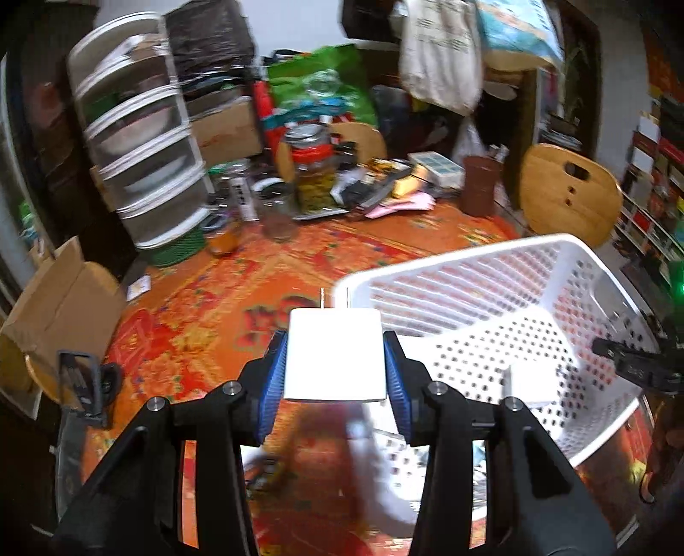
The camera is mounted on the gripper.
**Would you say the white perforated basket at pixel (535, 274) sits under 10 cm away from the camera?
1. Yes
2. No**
2

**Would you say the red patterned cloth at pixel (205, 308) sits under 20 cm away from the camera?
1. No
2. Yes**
1

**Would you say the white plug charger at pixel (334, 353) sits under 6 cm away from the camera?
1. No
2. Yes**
1

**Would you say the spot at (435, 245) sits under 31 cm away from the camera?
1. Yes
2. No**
2

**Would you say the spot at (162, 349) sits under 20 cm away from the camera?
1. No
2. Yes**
1

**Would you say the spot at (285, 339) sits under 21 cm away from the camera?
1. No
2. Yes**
2

